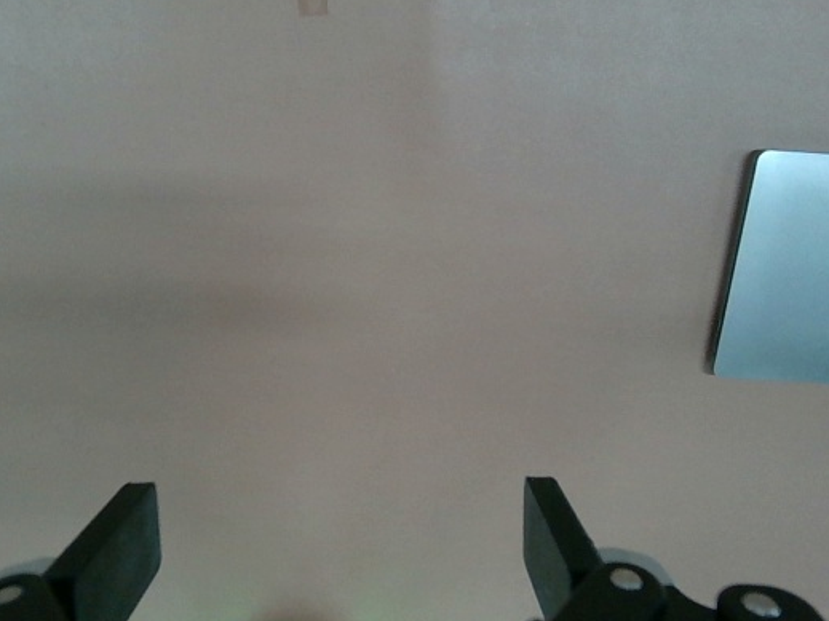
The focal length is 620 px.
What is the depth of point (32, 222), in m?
0.54
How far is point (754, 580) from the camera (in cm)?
63.5
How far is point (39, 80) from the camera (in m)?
0.51
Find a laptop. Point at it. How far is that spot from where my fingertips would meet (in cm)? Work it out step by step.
Where the fingertips would meet: at (344, 491), depth ~ 16.4 cm
Laptop: at (805, 291), depth ~ 55.3 cm
Forward = object depth - fingertip depth = 55.3 - 16.4 = 38.9 cm
Right of the fingertips ~ 39.1 cm
Down from the fingertips ~ -3.2 cm
Straight-line distance = sqrt(forward**2 + right**2 + down**2) = sqrt(38.9**2 + 39.1**2 + (-3.2)**2) = 55.2 cm
